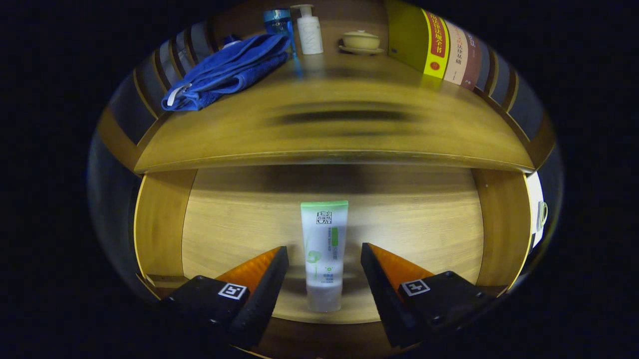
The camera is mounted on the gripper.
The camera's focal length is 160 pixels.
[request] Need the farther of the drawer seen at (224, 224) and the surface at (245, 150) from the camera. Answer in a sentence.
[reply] Between the drawer seen at (224, 224) and the surface at (245, 150), the one lying at greater depth is the drawer seen at (224, 224).
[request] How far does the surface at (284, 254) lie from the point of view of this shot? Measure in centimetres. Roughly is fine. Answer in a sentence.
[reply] The estimated depth of the surface at (284, 254) from the camera is 14 cm.
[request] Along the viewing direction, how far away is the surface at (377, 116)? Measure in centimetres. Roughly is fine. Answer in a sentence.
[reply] The surface at (377, 116) lies at roughly 9 cm from the camera.
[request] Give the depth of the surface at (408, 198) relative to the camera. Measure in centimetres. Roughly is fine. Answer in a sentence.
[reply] The surface at (408, 198) lies at roughly 20 cm from the camera.
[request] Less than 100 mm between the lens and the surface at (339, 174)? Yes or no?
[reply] No
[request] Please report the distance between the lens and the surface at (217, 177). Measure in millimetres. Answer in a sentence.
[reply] Measured from the camera, the surface at (217, 177) is 233 mm away.
